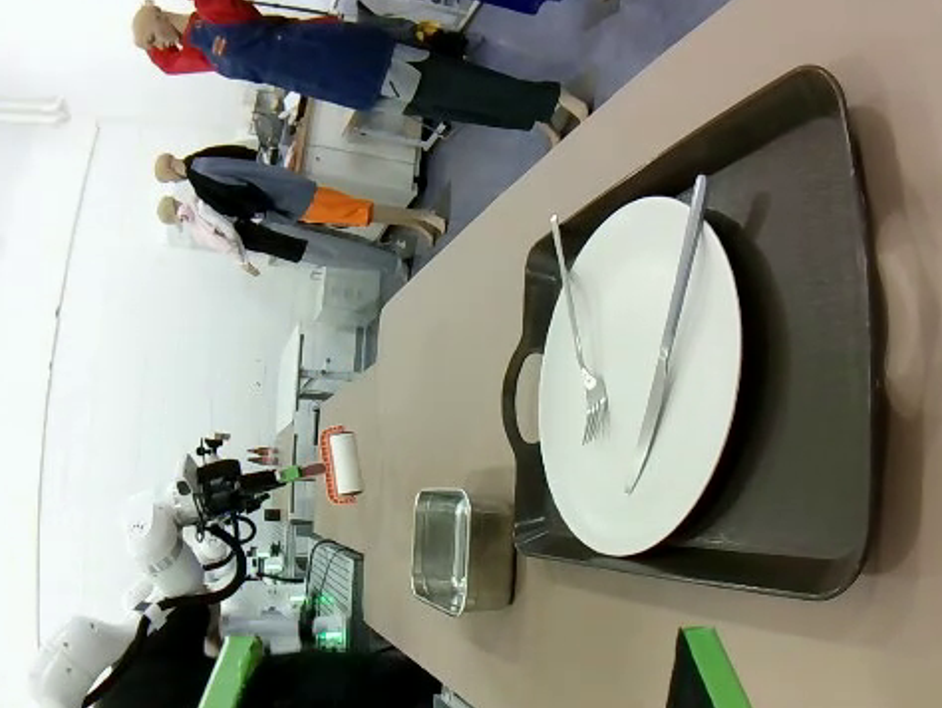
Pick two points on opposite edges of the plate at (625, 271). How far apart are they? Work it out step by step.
Real size ≈ 25.4 cm
Edge pixels: (612, 553), (667, 199)
Size in pixels = √((667 - 612)² + (553 - 199)²) = 358 px
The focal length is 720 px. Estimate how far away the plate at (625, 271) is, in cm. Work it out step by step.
Distance from the camera = focal length × real size / size in pixels = 720 × 25.4 / 358 = 51.1 cm
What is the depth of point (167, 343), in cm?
520.0
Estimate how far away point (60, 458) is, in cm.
481.1
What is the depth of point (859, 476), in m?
0.33
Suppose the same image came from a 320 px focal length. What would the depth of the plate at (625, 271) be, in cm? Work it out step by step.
Distance from the camera = focal length × real size / size in pixels = 320 × 25.4 / 358 = 22.7 cm
